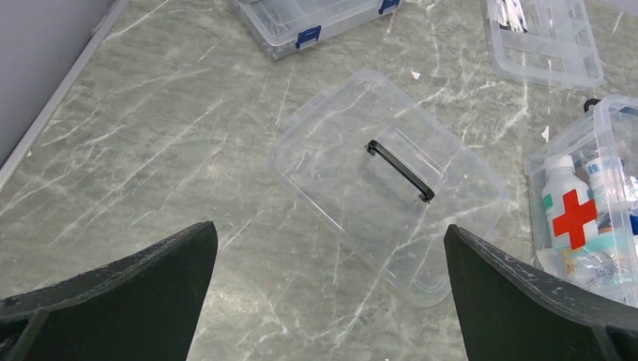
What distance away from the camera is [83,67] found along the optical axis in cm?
40.9

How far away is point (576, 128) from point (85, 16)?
1.672 ft

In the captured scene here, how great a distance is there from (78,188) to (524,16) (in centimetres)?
57.3

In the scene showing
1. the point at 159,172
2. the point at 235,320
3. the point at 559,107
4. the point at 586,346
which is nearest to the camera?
the point at 586,346

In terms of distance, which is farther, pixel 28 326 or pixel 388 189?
pixel 388 189

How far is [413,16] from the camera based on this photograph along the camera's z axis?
1.685ft

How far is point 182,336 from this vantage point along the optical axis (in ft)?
0.403

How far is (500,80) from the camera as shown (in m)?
0.501

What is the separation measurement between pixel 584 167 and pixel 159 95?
1.437ft

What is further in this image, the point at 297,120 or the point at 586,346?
the point at 297,120

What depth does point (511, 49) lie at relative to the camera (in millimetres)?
524

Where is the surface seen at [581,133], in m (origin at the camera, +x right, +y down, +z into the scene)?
(0.265, -0.047, 0.389)

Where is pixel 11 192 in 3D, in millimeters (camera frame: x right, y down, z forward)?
(-257, 10, 354)

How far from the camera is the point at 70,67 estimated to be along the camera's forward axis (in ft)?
1.350

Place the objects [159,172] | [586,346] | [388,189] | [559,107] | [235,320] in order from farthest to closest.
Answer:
[559,107] > [388,189] > [159,172] > [235,320] > [586,346]

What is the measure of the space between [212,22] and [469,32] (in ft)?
1.059

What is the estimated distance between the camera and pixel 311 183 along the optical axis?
403 millimetres

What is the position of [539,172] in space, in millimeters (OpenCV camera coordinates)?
(254, -9, 450)

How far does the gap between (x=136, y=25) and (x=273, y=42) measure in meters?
0.148

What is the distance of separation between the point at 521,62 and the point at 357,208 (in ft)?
1.040

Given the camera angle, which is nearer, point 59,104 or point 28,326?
point 28,326

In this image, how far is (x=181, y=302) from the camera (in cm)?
12.2

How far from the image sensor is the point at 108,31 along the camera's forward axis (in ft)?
1.409
